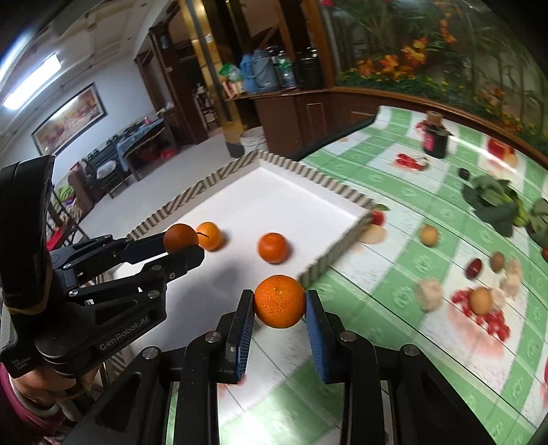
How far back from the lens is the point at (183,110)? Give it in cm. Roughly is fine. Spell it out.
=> two hundred eighty centimetres
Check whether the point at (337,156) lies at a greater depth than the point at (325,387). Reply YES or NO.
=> YES
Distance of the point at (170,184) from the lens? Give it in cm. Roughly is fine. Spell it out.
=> two hundred thirty-five centimetres
